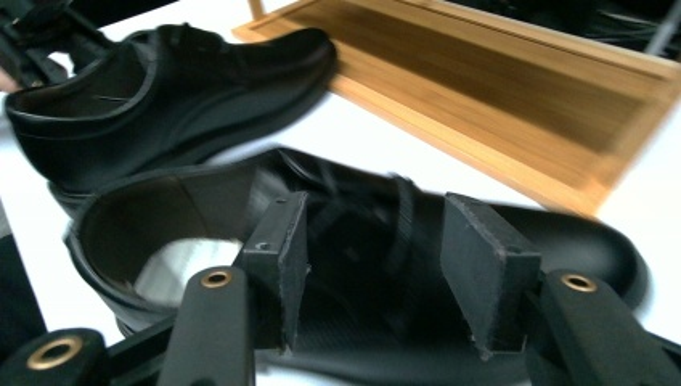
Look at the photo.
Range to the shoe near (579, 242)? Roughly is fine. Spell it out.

Seventeen centimetres.

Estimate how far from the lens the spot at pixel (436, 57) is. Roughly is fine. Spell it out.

Thirty-nine centimetres.

